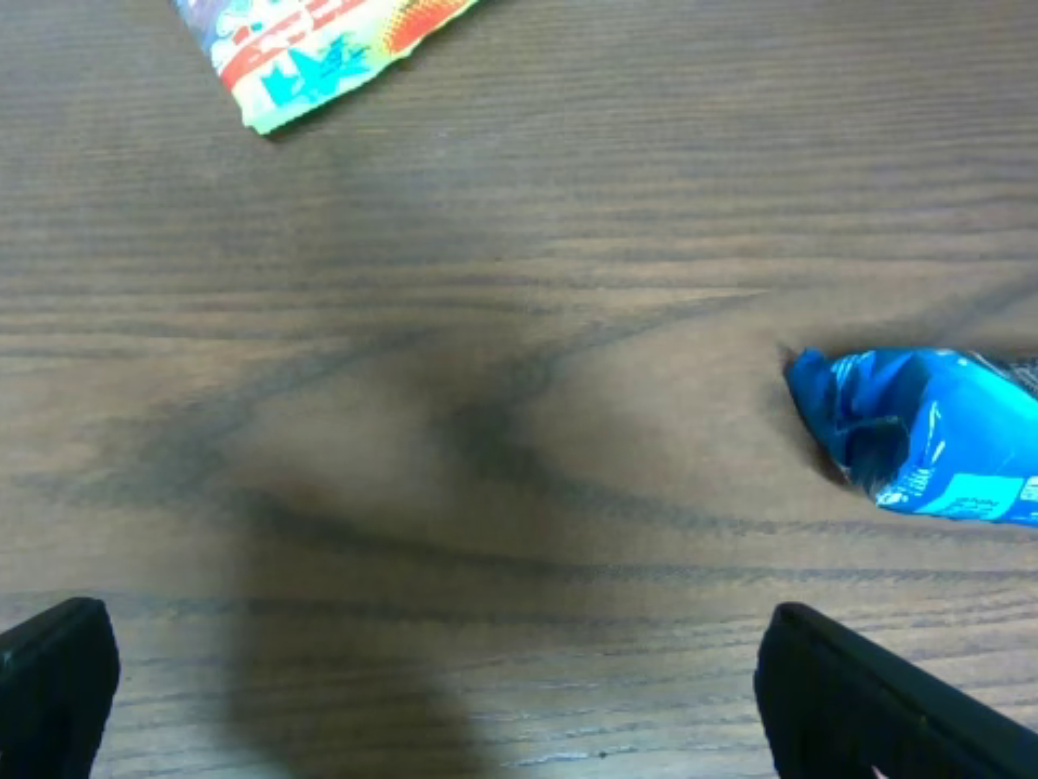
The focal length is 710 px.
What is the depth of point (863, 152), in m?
0.240
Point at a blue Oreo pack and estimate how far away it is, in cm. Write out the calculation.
Pixel: (972, 436)
Opposite edges: (950, 515), (956, 353)
Size in the image = √((956 - 950)² + (515 - 353)²) = 162 px
Physical size ≈ 4.0 cm
Distance = focal length · physical size / size in the image = 710 · 4.0 / 162 = 17.5 cm
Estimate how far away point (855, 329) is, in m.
0.217
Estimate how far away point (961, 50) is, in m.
0.255
